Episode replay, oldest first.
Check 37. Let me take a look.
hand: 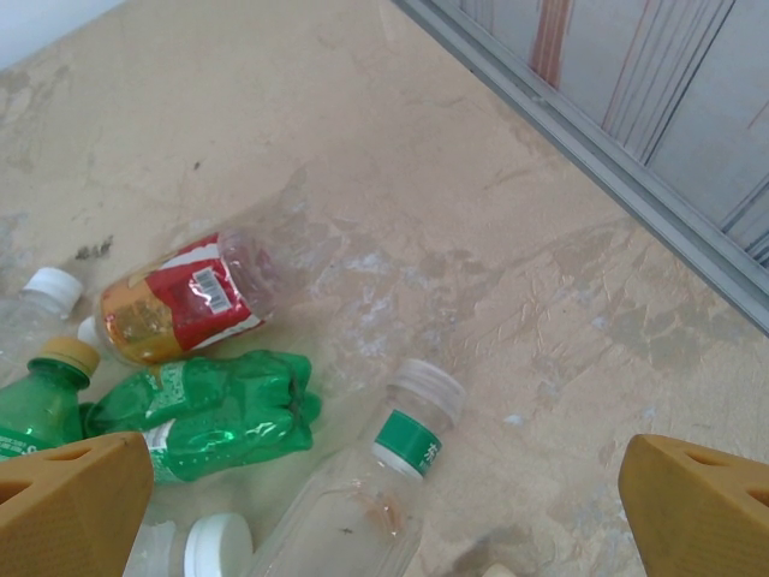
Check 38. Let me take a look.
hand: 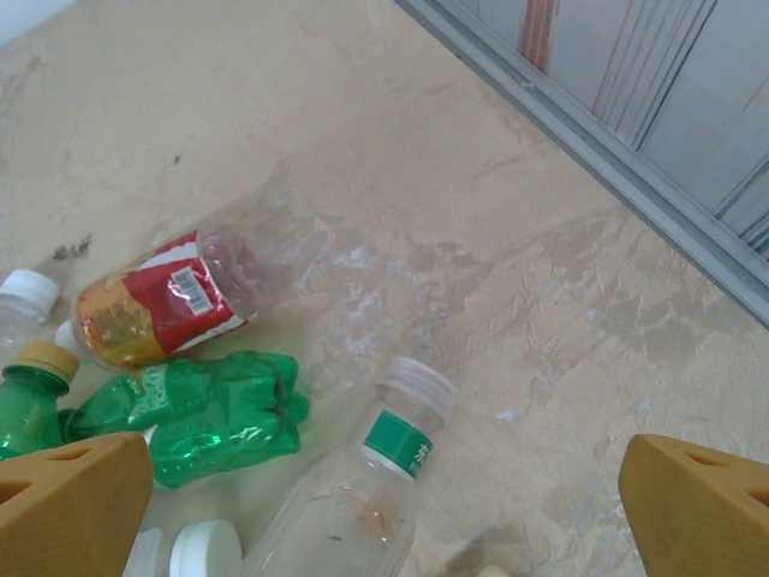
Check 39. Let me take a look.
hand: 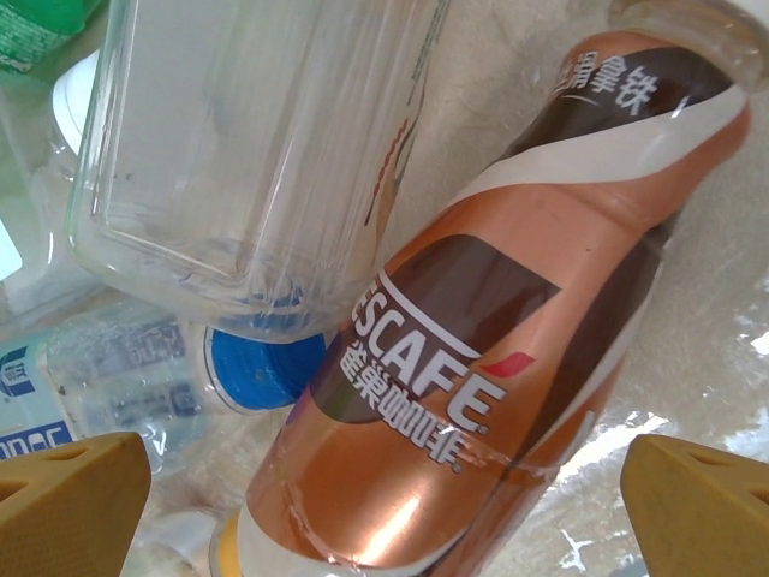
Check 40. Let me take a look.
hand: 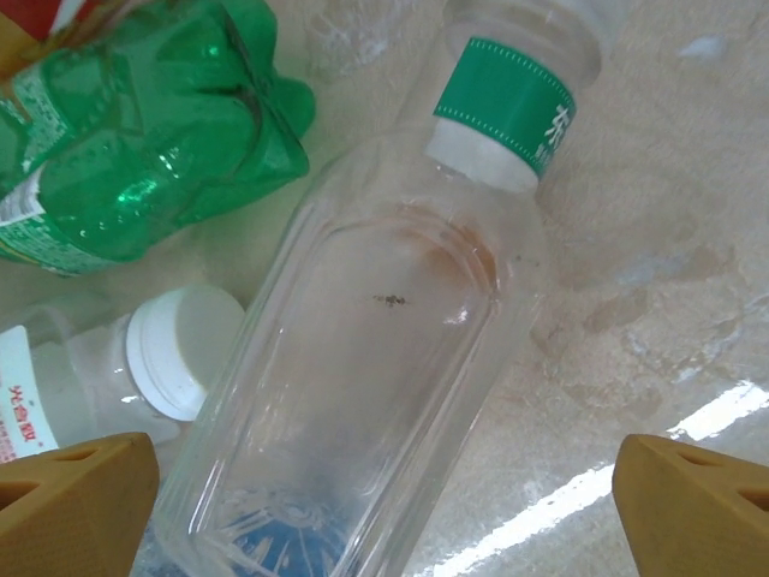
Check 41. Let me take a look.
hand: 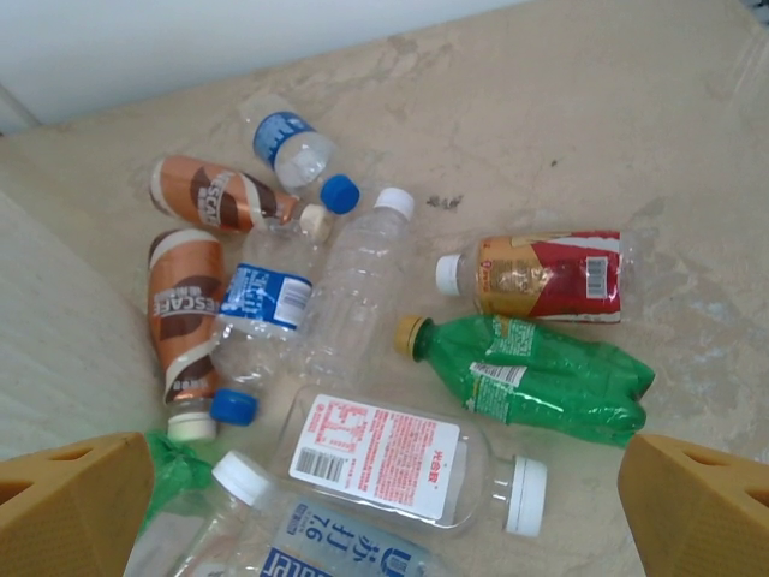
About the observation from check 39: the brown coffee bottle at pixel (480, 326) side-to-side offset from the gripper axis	right by 1.7cm
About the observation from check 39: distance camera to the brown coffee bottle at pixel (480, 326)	8.3cm
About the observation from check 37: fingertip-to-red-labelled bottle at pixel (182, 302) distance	19.9cm
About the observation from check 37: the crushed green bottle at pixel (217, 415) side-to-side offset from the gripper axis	left by 8.6cm
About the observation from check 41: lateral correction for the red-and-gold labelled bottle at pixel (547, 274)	right
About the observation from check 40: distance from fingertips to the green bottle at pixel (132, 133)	9.9cm
